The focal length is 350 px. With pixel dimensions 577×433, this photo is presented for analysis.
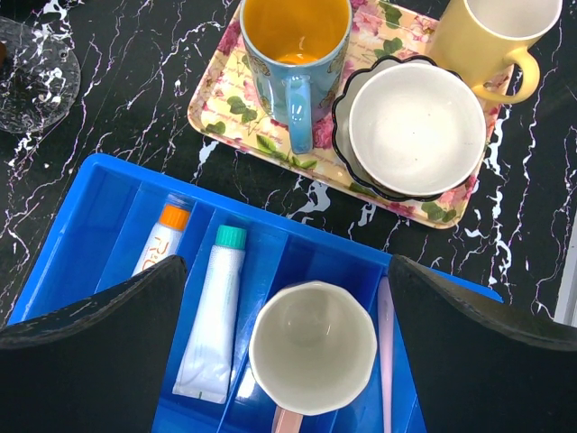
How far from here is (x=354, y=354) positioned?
0.819ft

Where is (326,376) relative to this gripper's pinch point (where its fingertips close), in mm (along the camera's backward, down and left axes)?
(-101, 92, -27)

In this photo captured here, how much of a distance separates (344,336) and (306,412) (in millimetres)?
74

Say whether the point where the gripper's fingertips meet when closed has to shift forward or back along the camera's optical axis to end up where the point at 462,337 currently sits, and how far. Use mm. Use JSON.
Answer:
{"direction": "back", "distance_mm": 62}

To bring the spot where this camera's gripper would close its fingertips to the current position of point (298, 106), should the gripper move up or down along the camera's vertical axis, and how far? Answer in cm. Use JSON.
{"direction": "up", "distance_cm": 10.5}

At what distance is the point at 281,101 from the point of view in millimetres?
308

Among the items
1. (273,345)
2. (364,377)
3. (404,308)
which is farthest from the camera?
(273,345)

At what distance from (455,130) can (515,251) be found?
0.144 m

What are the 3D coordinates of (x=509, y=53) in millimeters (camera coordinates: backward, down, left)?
(-287, -137, -179)

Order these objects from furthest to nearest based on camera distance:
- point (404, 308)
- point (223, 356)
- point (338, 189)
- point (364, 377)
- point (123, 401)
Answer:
point (338, 189), point (223, 356), point (364, 377), point (404, 308), point (123, 401)

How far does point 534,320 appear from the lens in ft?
0.266

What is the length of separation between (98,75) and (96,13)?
0.251ft

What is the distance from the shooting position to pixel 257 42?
290 millimetres

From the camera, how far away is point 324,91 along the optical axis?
0.296 m

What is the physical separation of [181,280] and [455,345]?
10.3 cm

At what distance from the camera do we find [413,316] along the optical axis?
0.397 ft

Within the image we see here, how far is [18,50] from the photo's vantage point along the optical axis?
15.24 inches

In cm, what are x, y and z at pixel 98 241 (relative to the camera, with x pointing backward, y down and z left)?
(-32.1, 1.9, 17.7)

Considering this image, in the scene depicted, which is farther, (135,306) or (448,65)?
(448,65)

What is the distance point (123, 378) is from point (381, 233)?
0.298m

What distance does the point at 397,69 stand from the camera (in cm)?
29.7

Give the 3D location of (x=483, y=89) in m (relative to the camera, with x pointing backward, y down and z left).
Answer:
(-0.338, -0.126, -0.185)

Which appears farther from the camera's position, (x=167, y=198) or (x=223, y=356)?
(x=167, y=198)

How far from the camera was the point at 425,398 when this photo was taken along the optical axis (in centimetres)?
11.0

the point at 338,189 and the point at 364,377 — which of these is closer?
the point at 364,377

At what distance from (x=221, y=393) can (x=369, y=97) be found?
0.958 ft

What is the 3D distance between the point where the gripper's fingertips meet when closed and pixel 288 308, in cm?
18.4
